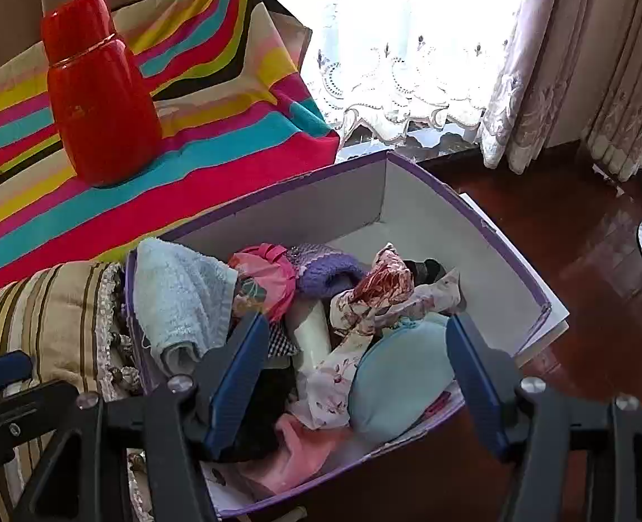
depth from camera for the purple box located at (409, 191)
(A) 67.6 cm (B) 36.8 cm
B
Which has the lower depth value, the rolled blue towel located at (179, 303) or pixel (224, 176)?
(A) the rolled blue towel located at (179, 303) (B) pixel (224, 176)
A
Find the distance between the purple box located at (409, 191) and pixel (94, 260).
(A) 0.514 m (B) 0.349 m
B
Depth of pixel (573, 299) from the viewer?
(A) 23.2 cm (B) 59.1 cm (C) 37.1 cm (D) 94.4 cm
D
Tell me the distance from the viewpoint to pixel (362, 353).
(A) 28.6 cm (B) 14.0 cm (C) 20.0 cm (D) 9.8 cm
A
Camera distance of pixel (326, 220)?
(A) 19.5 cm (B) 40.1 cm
B
